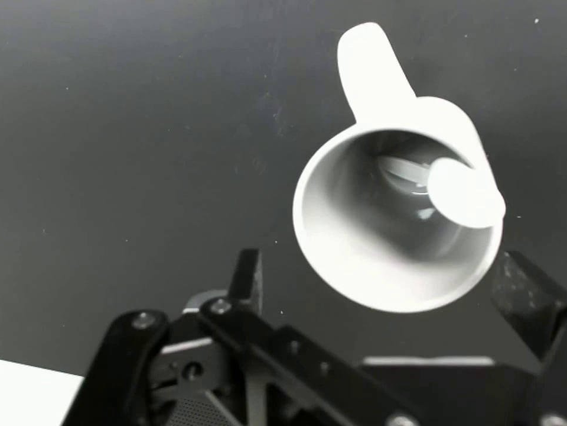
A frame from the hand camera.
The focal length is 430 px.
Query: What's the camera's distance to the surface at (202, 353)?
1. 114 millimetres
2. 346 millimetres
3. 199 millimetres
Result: 1
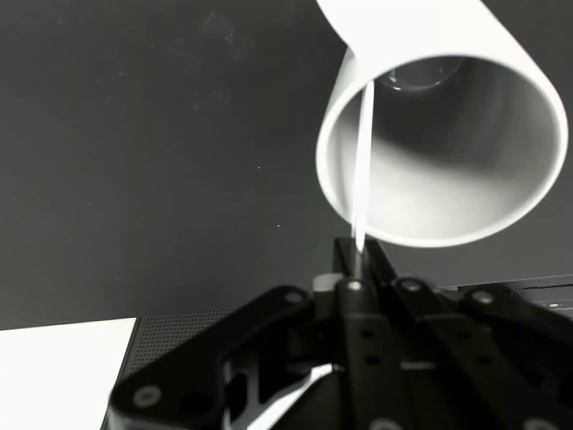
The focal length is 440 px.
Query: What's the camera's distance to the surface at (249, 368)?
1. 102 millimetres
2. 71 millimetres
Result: 1
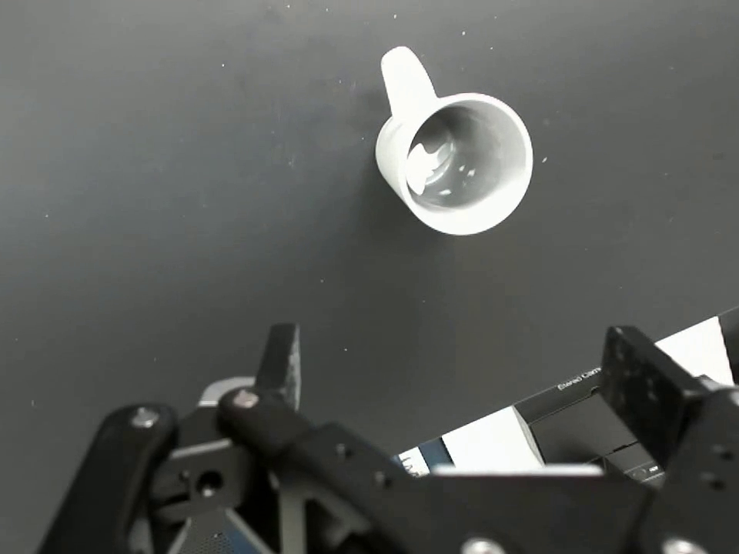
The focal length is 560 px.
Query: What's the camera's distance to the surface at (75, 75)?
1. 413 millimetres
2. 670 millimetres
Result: 1
